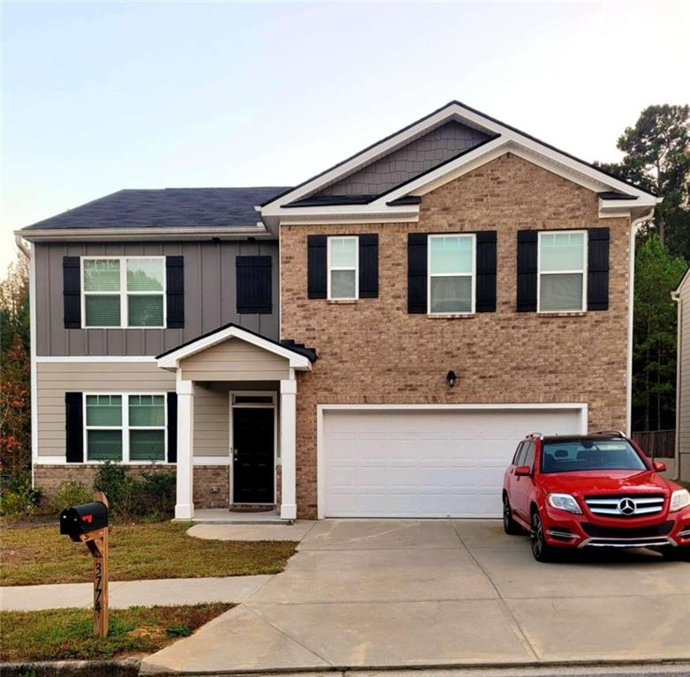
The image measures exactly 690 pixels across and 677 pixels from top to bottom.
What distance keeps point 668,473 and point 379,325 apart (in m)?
15.8

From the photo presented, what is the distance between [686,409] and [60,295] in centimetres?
1865

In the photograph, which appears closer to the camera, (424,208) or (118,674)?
(118,674)

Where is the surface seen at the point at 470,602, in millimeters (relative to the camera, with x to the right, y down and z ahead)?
(1280, 2690, 5922)

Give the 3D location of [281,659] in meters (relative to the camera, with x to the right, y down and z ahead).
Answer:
(-0.52, 2.60, 4.70)

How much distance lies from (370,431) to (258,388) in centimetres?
273

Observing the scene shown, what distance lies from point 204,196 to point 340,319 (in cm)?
679

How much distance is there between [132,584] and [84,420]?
279 inches

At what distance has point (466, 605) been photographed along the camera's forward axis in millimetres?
5844

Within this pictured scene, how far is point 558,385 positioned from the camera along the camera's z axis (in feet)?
36.5

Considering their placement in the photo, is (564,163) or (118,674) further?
(564,163)

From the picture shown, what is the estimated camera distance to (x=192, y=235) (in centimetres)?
1291

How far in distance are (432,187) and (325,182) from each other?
2208mm

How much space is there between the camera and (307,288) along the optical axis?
1159 centimetres

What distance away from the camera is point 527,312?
1125cm

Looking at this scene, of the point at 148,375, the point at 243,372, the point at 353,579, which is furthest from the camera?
the point at 148,375

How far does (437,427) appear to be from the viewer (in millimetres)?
11438

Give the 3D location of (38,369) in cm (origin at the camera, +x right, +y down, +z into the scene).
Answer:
(-693, 71, 1316)

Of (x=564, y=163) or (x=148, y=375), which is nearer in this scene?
(x=564, y=163)

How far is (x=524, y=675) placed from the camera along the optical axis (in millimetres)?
4430

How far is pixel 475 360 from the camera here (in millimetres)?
11312

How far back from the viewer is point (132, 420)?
1301cm

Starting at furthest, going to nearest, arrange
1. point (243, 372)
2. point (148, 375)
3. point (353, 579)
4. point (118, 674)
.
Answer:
point (148, 375) > point (243, 372) > point (353, 579) > point (118, 674)
